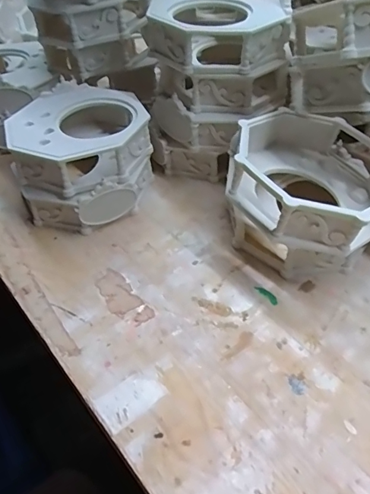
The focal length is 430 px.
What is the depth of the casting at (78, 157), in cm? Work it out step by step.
Edge pixels: (80, 84), (81, 233)
True span ≈ 13.5 cm
Span in pixels = √((81 − 80)² + (233 − 84)²) = 149 px
Depth = focal length × true span ÷ span in pixels = 430 × 13.5 ÷ 149 = 39.0 cm
